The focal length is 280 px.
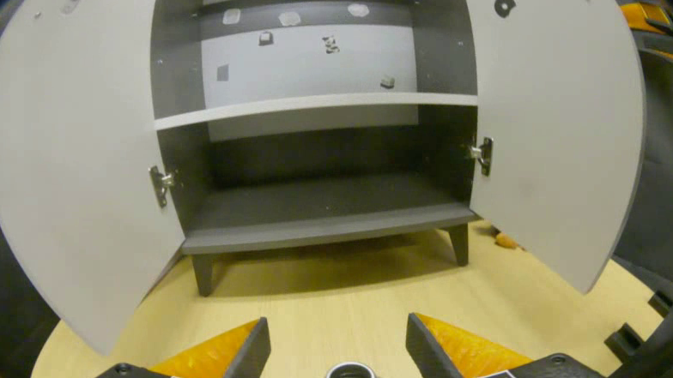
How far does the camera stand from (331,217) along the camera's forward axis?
1.277ft

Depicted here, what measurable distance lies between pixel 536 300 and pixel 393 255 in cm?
27.1

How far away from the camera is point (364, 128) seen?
57.3 centimetres

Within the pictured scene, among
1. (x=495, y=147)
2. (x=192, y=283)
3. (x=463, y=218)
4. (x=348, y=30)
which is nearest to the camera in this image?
(x=495, y=147)

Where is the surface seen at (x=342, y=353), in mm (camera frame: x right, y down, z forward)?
(8, 227, 278)

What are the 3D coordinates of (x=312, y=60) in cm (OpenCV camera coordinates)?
(-5.2, -32.4, 54.4)

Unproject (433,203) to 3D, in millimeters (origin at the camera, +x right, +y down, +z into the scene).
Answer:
(150, 24, 402)

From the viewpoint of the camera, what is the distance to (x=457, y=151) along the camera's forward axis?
422 mm

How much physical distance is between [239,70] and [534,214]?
0.613 m

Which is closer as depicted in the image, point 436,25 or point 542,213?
point 542,213

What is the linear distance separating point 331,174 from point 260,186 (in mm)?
152

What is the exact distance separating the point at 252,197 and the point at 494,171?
0.399m

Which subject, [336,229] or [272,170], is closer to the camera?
[336,229]

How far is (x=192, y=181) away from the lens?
42.2 cm

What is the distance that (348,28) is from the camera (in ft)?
1.713

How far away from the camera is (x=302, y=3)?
48.1cm

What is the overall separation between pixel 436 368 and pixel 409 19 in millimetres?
717

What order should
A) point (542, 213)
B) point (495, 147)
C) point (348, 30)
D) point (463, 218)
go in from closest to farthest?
point (542, 213) → point (495, 147) → point (463, 218) → point (348, 30)

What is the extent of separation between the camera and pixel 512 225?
11.25 inches

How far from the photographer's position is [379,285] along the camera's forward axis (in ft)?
1.298

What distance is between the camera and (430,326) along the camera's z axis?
117 mm

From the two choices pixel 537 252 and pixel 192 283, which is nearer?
pixel 537 252

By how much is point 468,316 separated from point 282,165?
1.567ft
